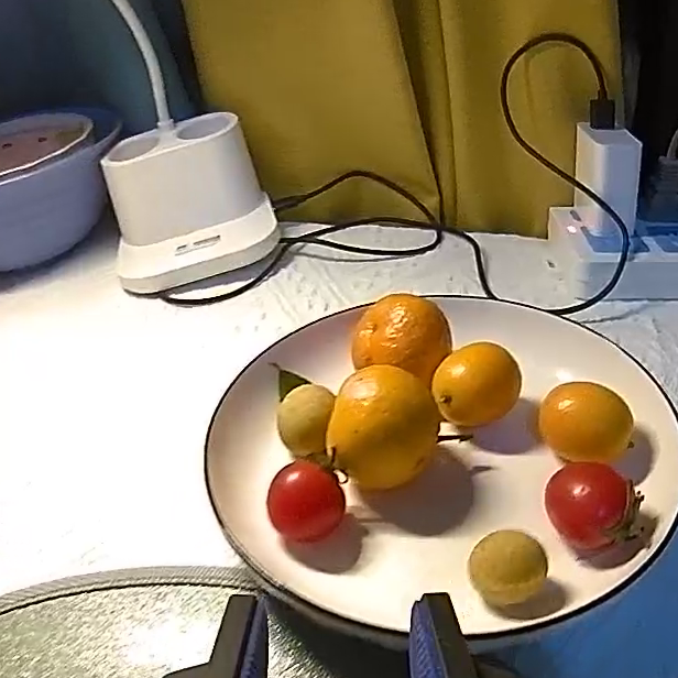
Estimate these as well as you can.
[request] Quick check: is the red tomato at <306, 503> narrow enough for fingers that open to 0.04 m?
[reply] yes
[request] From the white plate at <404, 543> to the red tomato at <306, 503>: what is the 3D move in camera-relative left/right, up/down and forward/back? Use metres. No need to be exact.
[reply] 0.03 m to the left, then 0.01 m up, then 0.01 m back
